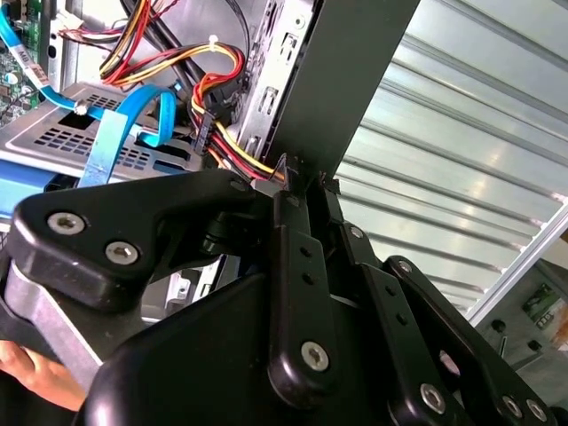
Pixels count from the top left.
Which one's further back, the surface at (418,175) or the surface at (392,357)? surface at (418,175)
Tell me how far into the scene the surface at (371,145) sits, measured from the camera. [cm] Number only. 36.3
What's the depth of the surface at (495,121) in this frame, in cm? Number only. 36.7
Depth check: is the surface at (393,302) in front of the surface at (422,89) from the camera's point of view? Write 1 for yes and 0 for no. 1
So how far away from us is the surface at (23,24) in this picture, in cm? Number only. 25.2
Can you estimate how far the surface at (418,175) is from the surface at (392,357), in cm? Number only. 34.8
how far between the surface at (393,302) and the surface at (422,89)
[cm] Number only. 30.5
